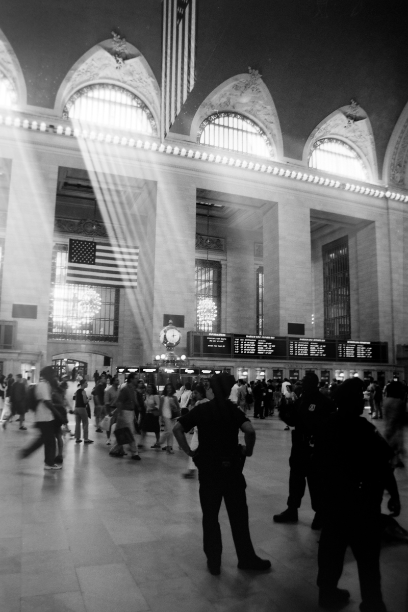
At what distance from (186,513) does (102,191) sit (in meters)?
24.3

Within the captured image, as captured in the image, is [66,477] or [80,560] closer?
[80,560]

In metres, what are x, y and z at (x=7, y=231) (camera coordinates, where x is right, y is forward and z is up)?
(-8.39, 19.88, 3.19)

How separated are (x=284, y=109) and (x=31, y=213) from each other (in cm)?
1374

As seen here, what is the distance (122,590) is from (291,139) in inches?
981

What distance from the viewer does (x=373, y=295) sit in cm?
2666

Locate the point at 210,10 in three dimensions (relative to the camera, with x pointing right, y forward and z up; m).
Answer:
(0.29, 19.69, 12.47)

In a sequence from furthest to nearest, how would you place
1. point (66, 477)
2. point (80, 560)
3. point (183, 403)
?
point (183, 403), point (66, 477), point (80, 560)

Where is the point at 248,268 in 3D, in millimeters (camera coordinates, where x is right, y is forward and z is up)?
(3033, 32031, 2612)

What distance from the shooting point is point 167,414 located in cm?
843

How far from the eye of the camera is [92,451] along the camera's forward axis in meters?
8.54

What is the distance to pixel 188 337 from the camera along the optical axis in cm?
2130

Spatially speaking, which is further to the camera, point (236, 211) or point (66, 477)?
point (236, 211)

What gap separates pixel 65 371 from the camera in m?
44.4

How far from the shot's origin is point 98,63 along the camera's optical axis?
21594 millimetres

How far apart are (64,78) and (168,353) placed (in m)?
13.1

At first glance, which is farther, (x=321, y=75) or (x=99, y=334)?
(x=99, y=334)

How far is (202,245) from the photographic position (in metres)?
31.0

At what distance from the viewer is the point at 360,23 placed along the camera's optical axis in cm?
2131

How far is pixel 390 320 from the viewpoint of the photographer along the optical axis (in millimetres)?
26109

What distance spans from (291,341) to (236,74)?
43.8 ft

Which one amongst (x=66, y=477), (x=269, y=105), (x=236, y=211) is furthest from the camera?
(x=236, y=211)

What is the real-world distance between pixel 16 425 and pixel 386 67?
23.9m
